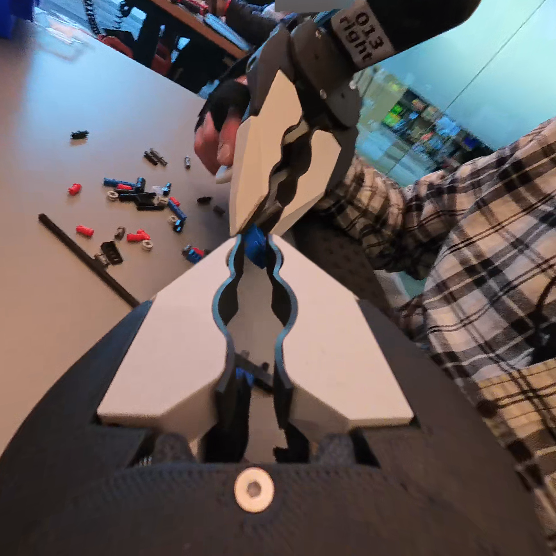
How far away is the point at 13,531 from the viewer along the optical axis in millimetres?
46

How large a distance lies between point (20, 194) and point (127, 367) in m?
0.195

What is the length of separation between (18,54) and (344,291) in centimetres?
41.0

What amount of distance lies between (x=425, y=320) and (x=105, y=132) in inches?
13.74

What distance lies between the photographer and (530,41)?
287.6cm

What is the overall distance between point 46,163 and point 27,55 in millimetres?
182

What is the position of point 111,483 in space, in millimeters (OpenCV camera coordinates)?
(-27, 33, 49)

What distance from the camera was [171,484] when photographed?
4.9 cm

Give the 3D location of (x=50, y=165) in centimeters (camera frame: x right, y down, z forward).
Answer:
(-17.2, -8.5, 22.3)

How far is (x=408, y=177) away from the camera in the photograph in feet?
13.454

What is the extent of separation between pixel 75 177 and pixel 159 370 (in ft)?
0.742

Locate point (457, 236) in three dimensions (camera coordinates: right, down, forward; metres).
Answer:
(0.175, -0.042, 0.322)

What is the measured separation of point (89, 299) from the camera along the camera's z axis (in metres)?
0.175

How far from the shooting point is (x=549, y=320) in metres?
0.233

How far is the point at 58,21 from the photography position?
14.17 inches

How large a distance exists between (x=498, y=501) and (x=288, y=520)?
1.38 inches

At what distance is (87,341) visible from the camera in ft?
0.525

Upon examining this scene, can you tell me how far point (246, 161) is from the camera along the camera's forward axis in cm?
16.2
